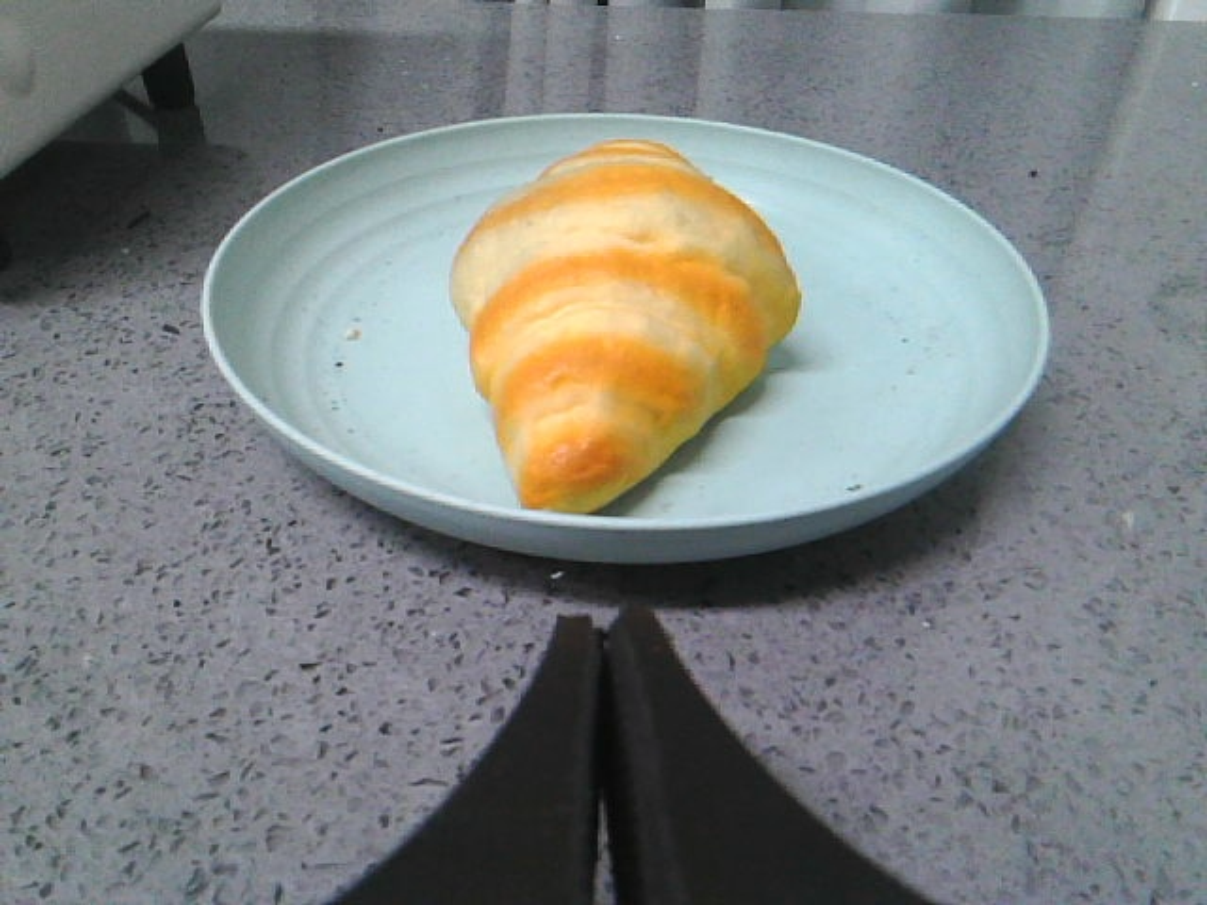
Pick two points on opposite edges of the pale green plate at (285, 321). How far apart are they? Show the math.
Real span: about 18.1 cm
Edges: (204, 338), (1049, 338)
Span in the image = 1049 - 204 = 845 px
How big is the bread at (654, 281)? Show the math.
Real span: about 7.6 cm
Edges: (485, 401), (755, 211)
Span in the image = sqrt((755 - 485)^2 + (401 - 211)^2) = 330 px
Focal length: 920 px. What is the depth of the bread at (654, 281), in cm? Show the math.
Distance = focal length * real span / span in the image = 920 * 7.6 / 330 = 21.2 cm
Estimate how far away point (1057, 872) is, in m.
0.139
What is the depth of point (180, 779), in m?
0.147
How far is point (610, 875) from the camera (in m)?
0.100
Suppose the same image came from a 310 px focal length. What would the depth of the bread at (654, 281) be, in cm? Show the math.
Distance = focal length * real span / span in the image = 310 * 7.6 / 330 = 7.1 cm
